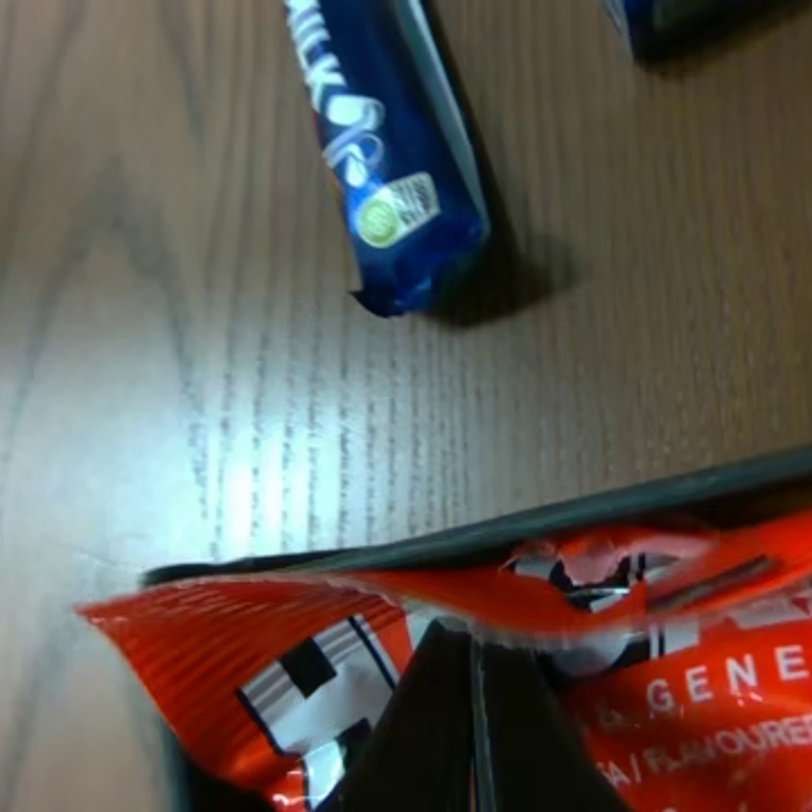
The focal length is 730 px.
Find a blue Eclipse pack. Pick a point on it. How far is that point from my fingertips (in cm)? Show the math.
Where the fingertips would meet: at (458, 671), depth: about 9.5 cm
Blue Eclipse pack: at (400, 159), depth: about 15.4 cm
Forward = object depth - fingertip depth = 15.4 - 9.5 = 5.9 cm
Right of the fingertips: about -1.2 cm
Down from the fingertips: about -8.6 cm
Straight-line distance = sqrt(forward^2 + right^2 + down^2) = sqrt(5.9^2 + (-1.2)^2 + (-8.6)^2) = 10.5 cm
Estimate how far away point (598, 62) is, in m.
0.17
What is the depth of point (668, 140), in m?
0.16
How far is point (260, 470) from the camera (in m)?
0.18
